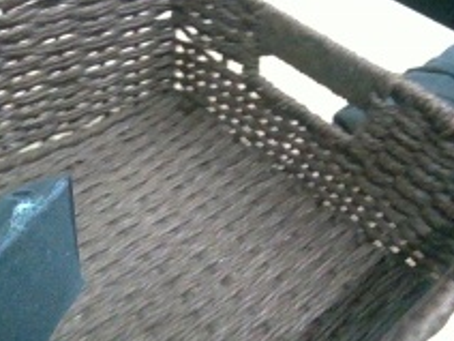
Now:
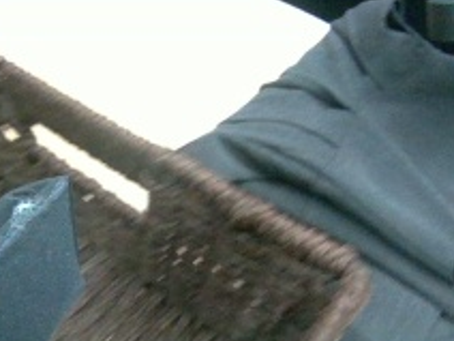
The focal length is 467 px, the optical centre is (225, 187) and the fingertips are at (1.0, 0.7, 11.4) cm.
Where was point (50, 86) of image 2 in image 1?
[302, 24]
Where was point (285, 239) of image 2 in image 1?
out of view
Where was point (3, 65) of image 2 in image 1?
[265, 5]
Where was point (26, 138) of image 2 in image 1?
[251, 68]
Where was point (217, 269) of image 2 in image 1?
[411, 177]
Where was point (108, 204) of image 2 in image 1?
[314, 127]
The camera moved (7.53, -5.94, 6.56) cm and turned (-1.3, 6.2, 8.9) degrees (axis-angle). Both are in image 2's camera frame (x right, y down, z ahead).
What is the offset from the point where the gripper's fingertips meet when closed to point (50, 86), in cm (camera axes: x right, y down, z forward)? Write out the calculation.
Match in image 1: (302, 24)
Lens distortion: small
Without the rotation = (302, 24) rotated by (1.3, -6.2, -8.9) degrees = (225, 8)
Disparity in x = 225 - 50 = 175 px
Pixels from centre = 225 - 225 = 0 px
Depth = (focal length · move right - pixels from centre · move ahead) / disparity = (467 · 7.53 - 0 · 6.56) / 175 = (3516.51 - 0) / 175 = 3516.51 / 175 = 20.1 cm
Right of the camera = (x - centre x) · depth / focal length = (50 - 225) · 20.1 / 467 = -7.5 cm
Down from the camera = (y - centre y) · depth / focal length = (86 - 187) · 20.1 / 467 = -4.3 cm
Offset = (right, down, depth) - fingertips = (-7.5, -4.3, 20.1) - (1.0, 0.7, 11.4) = (-8.5, -5.0, 8.7) cm
Between the fingers? no
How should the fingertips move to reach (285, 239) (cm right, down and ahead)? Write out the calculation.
Match in image 1: out of view, so can't triangulate
Estimated depth ≈ 16.1 cm
Right of the camera = (x - centre x) · depth / focal length = (285 - 225) · 16.1 / 467 = 2.1 cm
Down from the camera = (y - centre y) · depth / focal length = (239 - 187) · 16.1 / 467 = 1.8 cm
Offset = (right, down, depth) - fingertips = (2.1, 1.8, 16.1) - (1.0, 0.7, 11.4) = (1.1, 1.1, 4.7) cm
Between the fingers? no
